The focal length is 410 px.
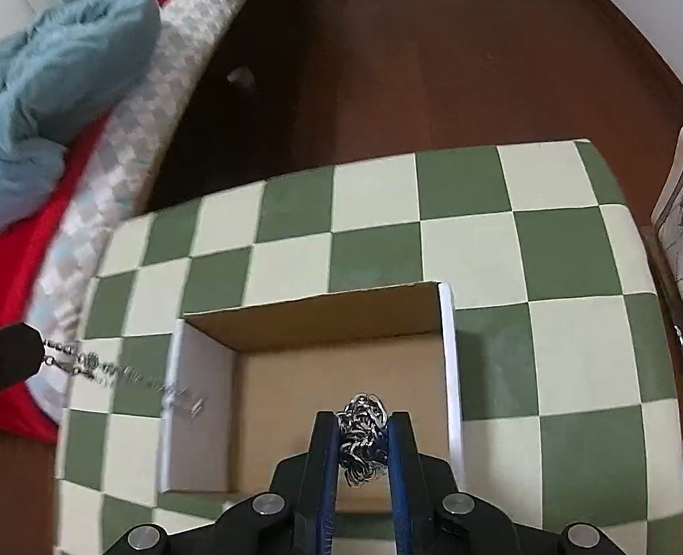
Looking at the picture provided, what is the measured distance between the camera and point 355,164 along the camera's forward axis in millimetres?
382

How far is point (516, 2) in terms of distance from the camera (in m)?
1.219

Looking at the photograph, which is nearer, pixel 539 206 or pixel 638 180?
pixel 539 206

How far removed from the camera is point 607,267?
0.262 meters

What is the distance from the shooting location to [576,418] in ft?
0.737

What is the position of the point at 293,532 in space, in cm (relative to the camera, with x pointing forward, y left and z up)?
(7.1, 1.0, -5.1)

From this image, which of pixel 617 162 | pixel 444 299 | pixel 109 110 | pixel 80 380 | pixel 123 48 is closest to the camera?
pixel 444 299

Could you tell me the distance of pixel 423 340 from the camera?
28.3cm

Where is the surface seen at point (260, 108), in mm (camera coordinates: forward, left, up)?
(1271, 272, 568)

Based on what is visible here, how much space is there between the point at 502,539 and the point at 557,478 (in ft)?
0.660

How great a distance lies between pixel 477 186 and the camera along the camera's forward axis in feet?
1.085

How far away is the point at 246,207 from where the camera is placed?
1.322 ft

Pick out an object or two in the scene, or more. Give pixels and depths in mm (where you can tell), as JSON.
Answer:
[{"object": "green-and-white checkered table", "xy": [558, 267], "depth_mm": 276}, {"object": "bunched silver chain", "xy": [363, 433]}, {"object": "thin silver chain", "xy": [126, 376]}, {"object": "open cardboard box", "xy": [312, 303], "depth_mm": 249}]

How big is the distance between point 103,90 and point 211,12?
1.525ft

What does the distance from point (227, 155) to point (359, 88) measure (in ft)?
1.479

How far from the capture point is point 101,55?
0.471m

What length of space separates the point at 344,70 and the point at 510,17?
64.2 centimetres

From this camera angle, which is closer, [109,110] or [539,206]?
[539,206]
